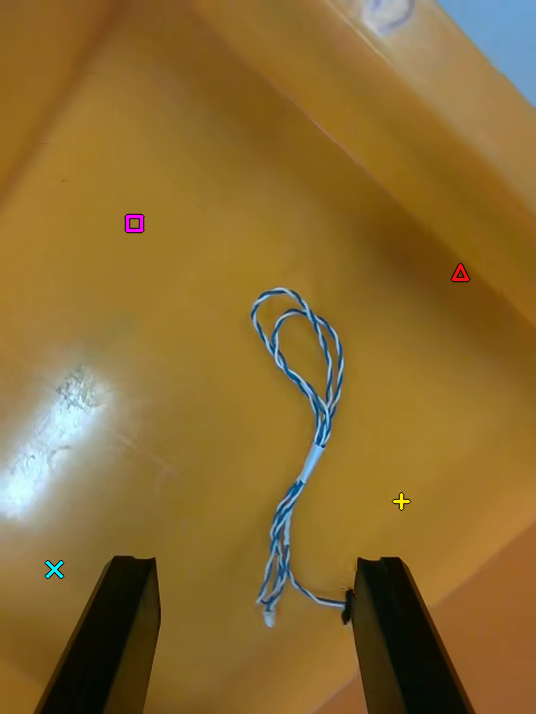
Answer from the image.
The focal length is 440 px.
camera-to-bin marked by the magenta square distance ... 172 mm
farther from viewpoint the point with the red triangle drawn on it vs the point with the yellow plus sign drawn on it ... The point with the yellow plus sign drawn on it
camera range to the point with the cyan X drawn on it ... 216 mm
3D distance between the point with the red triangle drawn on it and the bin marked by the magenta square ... 131 mm
